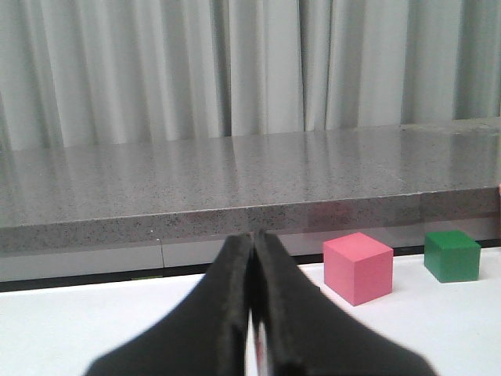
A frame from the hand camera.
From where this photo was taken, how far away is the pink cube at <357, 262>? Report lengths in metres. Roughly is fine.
Roughly 0.44 metres from the viewpoint.
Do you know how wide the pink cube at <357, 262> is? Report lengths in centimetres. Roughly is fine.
Approximately 8 centimetres.
